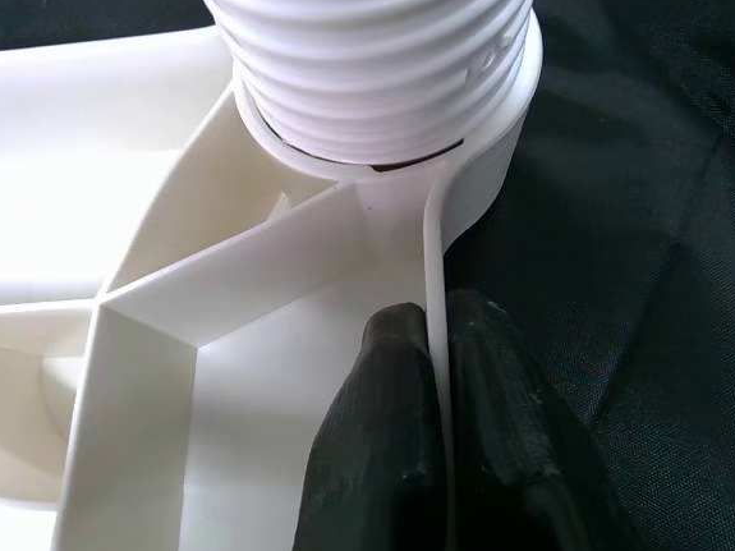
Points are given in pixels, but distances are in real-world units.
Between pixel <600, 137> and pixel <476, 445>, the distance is 4 inches.
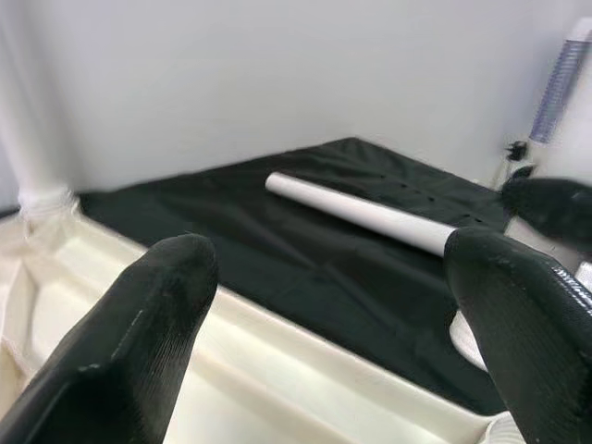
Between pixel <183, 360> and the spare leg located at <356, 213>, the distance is 15 inches.
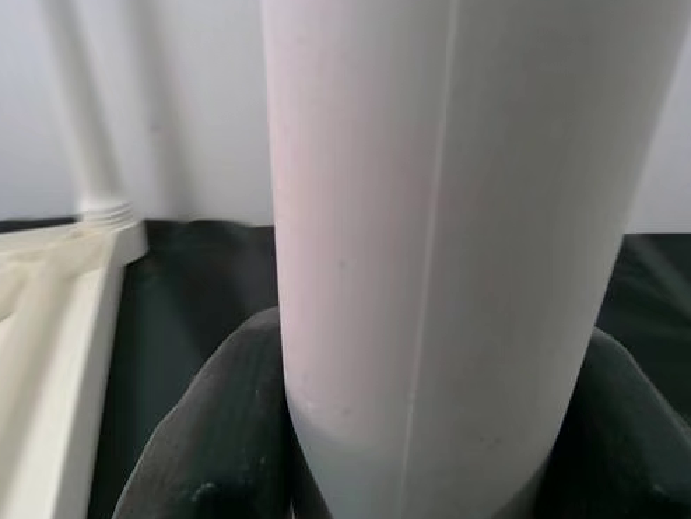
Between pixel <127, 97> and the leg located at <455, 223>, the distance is 21 inches.
